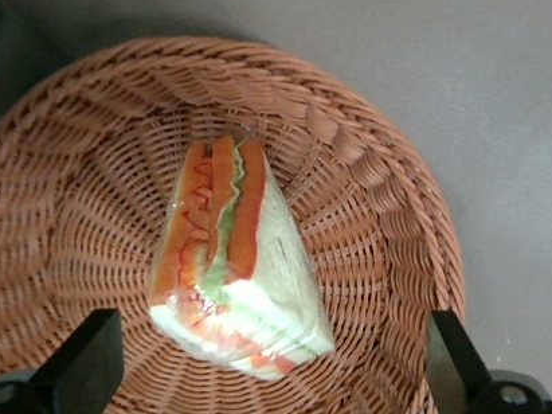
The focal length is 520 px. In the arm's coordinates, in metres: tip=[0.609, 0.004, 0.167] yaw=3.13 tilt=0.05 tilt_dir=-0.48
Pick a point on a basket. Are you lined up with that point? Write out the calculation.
Basket: at (46, 199)
Going straight down, the gripper lands at: (308, 204)
Gap right in the picture ≈ -0.161 m
Gap up in the picture ≈ 0.003 m
Picture right, in the arm's axes = (cos(yaw), sin(yaw)) = (cos(3.13), sin(3.13)) = (-1.000, 0.012)
Picture up, in the arm's axes = (-sin(yaw), cos(yaw)) = (-0.012, -1.000)
Move = gap right · picture right + gap up · picture up = -0.161 · (-1.000, 0.012) + 0.003 · (-0.012, -1.000) = (0.161, -0.005) m
Goal = tip + move = (0.609, 0.004) + (0.161, -0.005) = (0.770, -0.001) m
Distance to move = √(0.161² + (-0.005)²) = 0.161 m
Lined up (within 0.02 m)? 0.161 ≥ 0.02, so no
